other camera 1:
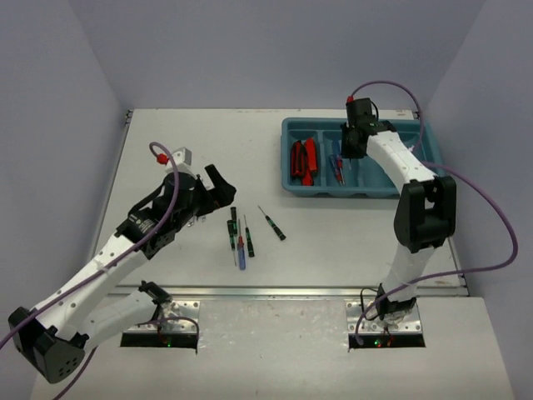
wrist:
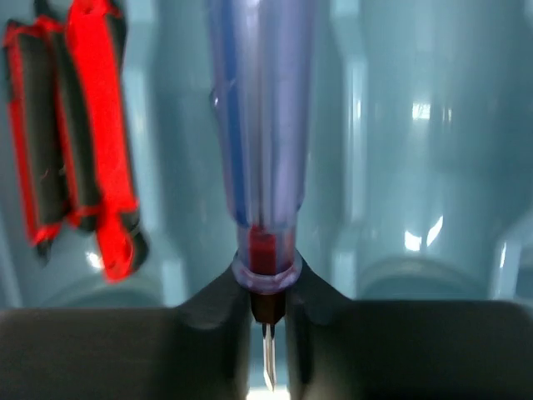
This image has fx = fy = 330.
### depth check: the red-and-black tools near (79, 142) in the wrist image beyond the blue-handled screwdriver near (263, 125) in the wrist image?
Yes.

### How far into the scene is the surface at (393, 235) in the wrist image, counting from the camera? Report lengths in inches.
10.7 in.

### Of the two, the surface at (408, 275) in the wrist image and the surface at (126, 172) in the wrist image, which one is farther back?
The surface at (408, 275) in the wrist image.

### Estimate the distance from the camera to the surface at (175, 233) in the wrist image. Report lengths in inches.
8.2 in.

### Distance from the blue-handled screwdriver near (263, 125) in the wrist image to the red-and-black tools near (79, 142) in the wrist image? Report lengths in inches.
7.6 in.

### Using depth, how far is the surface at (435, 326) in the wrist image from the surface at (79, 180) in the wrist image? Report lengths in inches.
9.5 in.

